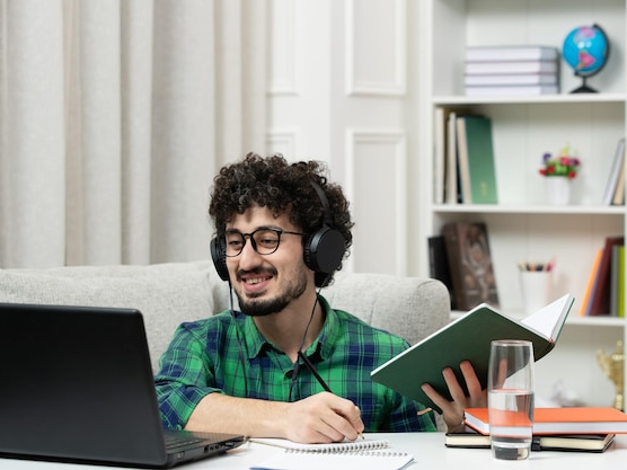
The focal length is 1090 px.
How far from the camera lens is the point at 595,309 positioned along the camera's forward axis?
3.47 m

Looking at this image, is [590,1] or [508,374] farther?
[590,1]

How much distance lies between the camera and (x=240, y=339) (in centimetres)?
190

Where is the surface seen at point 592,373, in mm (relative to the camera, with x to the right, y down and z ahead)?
(942, 468, 3682)

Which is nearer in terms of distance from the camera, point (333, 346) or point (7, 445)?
point (7, 445)

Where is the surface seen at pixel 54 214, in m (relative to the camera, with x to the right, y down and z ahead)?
(-0.61, -0.05, 2.57)

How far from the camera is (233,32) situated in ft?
10.8

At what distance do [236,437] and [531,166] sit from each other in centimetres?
249

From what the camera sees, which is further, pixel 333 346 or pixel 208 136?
pixel 208 136

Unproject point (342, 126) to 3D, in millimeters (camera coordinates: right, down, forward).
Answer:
(91, -341, 3429)

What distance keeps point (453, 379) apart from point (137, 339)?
20.3 inches

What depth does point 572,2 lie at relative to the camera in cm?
367

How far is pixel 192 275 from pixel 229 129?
103 cm

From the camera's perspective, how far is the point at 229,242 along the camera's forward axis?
1849mm

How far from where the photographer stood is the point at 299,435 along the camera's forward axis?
1.52m

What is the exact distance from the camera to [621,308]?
11.2 ft

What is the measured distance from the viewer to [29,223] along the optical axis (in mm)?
2558

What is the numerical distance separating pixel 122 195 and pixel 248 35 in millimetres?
782

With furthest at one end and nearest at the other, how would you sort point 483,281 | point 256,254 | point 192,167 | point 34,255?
point 483,281, point 192,167, point 34,255, point 256,254

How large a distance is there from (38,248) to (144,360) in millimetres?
1329

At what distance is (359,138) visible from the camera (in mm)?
3476

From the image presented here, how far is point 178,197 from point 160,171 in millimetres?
96

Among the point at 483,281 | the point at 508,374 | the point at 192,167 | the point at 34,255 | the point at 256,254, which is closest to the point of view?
the point at 508,374
